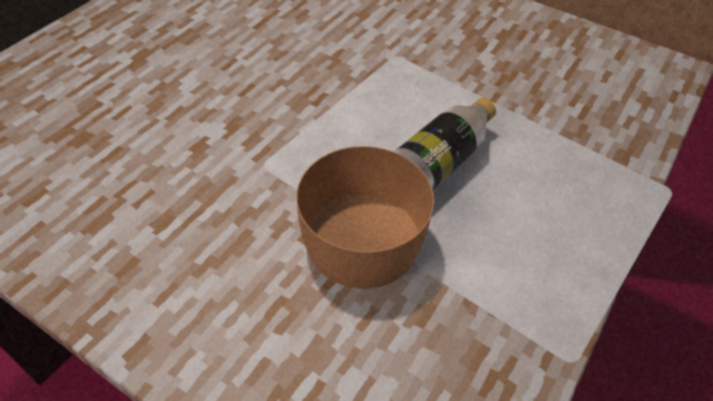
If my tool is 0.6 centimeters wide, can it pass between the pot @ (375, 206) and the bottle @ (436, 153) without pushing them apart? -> yes
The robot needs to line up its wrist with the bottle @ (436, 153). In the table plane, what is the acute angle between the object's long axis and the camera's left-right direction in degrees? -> 48 deg
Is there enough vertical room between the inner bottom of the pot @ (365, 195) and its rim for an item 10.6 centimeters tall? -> no
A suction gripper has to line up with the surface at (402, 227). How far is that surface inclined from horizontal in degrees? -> 0 deg
